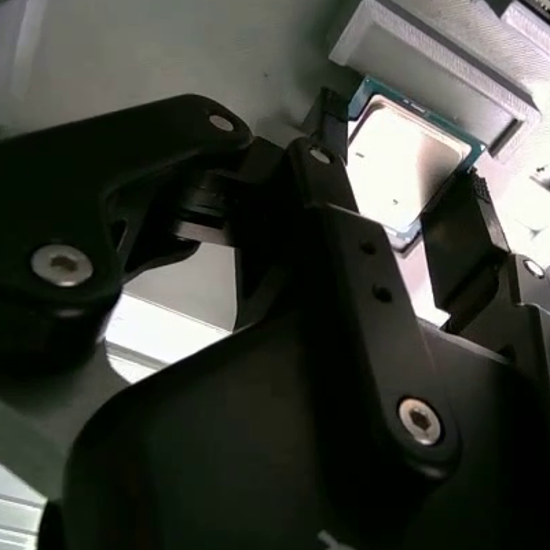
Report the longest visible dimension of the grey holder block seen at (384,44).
58 millimetres
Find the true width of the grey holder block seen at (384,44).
17 millimetres
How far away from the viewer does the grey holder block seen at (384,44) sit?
136 millimetres
